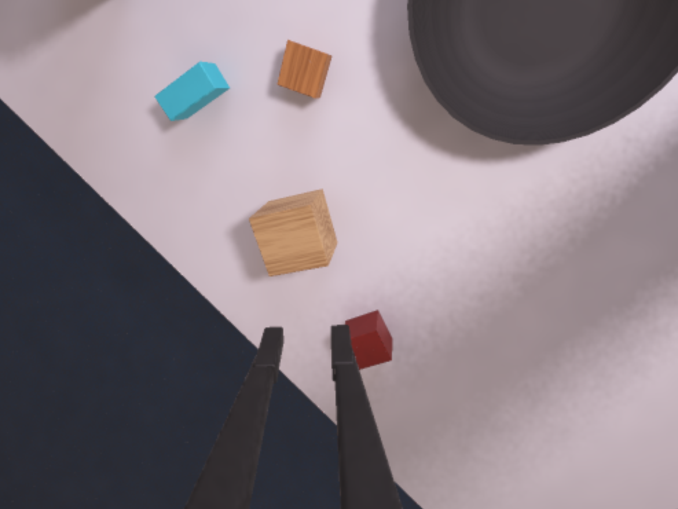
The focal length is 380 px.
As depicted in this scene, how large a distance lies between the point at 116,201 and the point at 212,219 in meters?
0.10

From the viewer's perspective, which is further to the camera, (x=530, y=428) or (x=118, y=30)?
(x=530, y=428)

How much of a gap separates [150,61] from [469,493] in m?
0.55

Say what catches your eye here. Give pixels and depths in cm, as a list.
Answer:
- bowl [546, 55]: 26.3 cm
- block [294, 233]: 29.1 cm
- cube [370, 340]: 34.0 cm

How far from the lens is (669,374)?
350 mm

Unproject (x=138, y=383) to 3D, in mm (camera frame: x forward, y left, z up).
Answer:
(1455, 769, -491)

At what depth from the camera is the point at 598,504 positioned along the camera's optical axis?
0.42 metres

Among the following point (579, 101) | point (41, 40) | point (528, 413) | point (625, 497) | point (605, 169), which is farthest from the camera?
point (625, 497)

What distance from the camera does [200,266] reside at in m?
0.38

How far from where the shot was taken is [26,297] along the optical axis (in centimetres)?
136.3

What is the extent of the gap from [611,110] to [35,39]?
17.20 inches

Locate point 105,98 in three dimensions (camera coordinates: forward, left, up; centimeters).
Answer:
(32.2, 19.9, 13.3)

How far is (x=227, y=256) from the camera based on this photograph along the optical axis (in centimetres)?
36.7

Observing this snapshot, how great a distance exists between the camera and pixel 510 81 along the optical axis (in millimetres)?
271

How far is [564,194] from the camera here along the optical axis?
0.988 feet

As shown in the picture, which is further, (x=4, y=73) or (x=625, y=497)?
(x=625, y=497)

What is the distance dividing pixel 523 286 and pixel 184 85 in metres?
0.32

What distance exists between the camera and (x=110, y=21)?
297 millimetres
